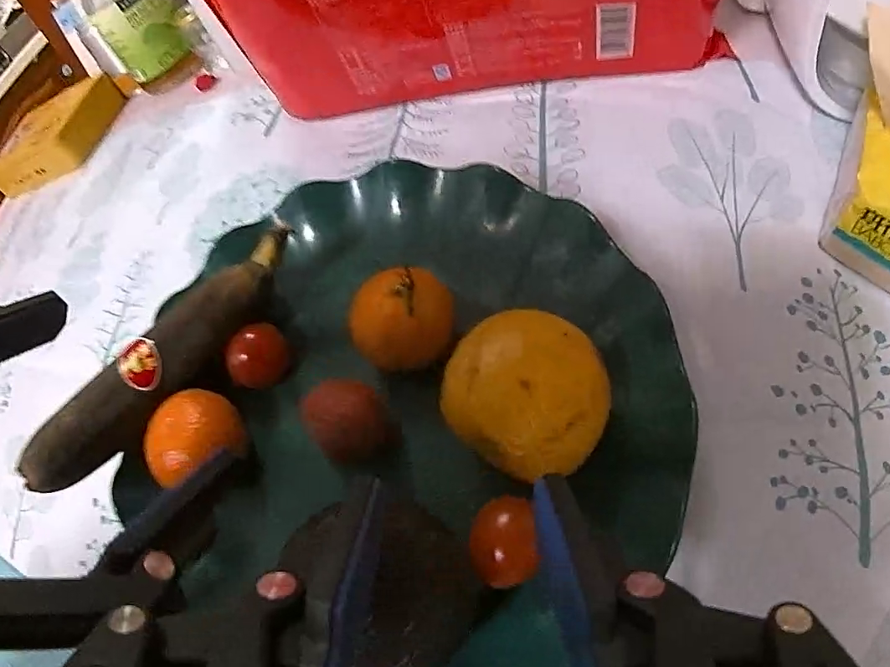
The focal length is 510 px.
distance from camera to the blackened banana, in metres?
0.178 m

Tell me if the brown wrinkled fruit would slide into a 0.063 m opening without touching the sides. Yes or no?
yes

what is distance of the dark avocado to the camera
Measure in metres.
0.123 m

